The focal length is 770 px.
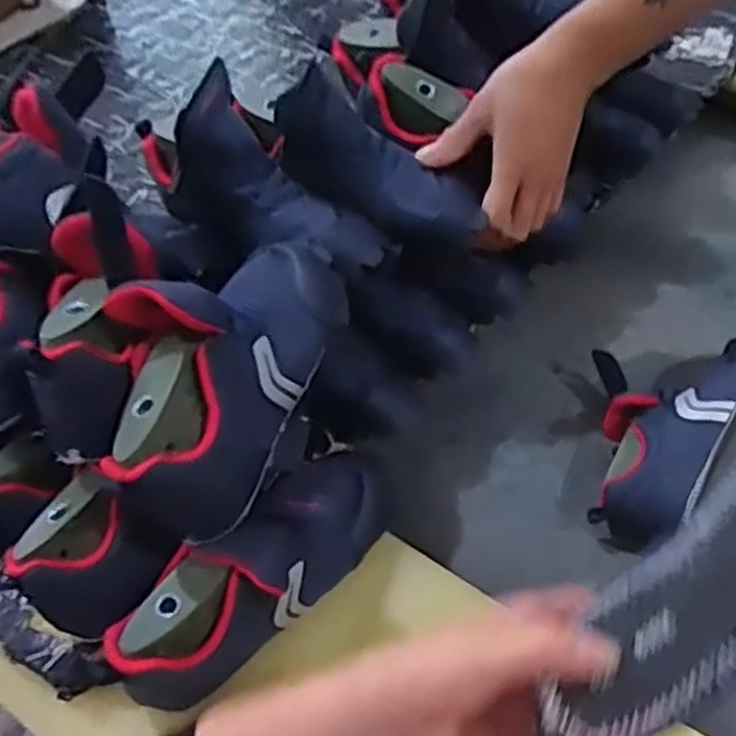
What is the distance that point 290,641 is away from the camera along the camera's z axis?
533mm

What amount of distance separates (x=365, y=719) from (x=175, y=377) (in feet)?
0.812

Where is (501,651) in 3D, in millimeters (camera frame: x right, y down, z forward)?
(56, 120, 301)

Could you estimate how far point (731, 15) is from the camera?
1071 mm

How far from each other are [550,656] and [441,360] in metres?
0.435

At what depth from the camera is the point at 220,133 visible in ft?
2.097

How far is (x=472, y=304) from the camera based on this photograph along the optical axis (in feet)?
2.379

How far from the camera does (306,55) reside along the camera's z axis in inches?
43.69

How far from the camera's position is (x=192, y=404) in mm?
490

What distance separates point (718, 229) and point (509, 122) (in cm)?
38.6

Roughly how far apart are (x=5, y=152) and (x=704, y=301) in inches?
24.83

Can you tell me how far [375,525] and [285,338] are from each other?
0.510 ft

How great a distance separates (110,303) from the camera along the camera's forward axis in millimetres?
506

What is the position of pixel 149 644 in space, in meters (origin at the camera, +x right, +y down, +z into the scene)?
(-0.134, 0.176, 0.477)

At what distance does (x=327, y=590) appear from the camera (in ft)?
1.812

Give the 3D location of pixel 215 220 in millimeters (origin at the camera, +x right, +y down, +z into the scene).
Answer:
(-111, -104, 670)

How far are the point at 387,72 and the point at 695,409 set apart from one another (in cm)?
38.4

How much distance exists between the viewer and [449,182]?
0.668m
